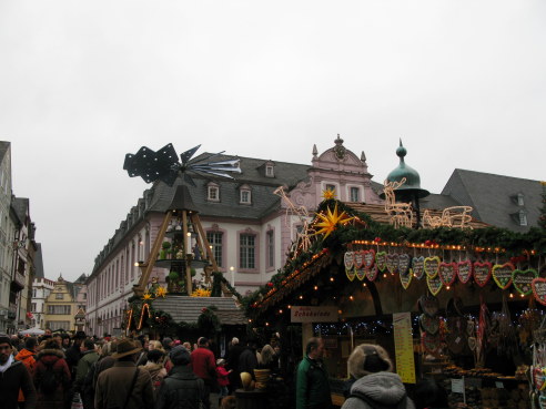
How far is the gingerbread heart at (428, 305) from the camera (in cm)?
878.9
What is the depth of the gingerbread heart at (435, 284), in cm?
769.1
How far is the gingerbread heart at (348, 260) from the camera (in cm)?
893.8
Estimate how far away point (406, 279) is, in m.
8.15
